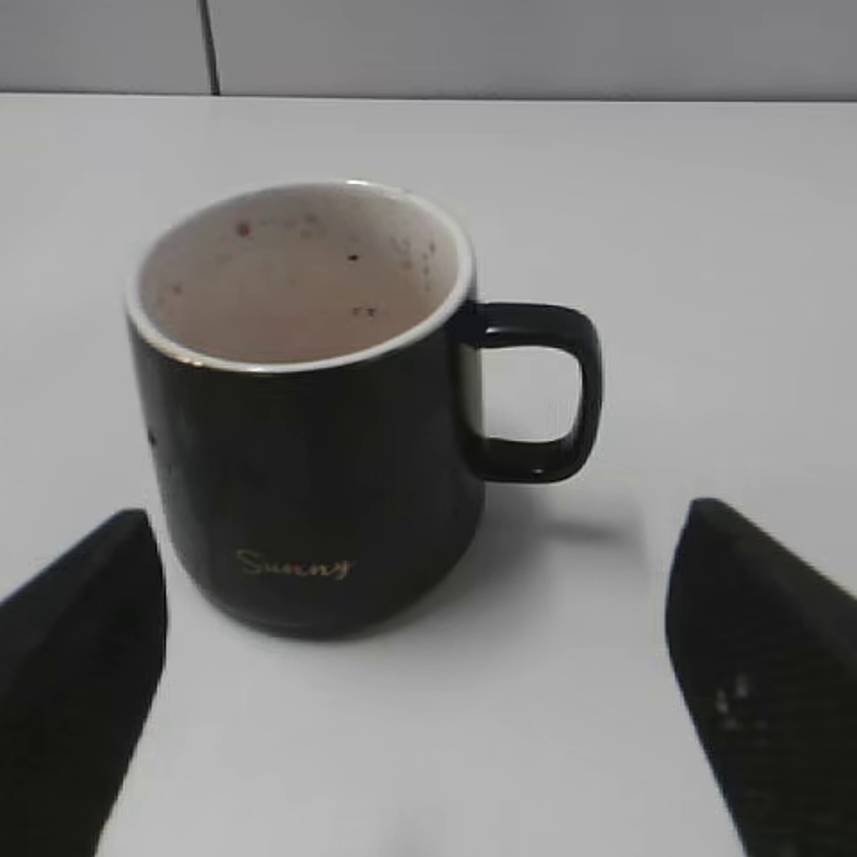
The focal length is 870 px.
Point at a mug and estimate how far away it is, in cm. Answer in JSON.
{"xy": [306, 465], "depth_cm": 18.6}
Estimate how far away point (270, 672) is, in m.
0.220
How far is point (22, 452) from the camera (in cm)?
27.5
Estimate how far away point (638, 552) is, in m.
0.247
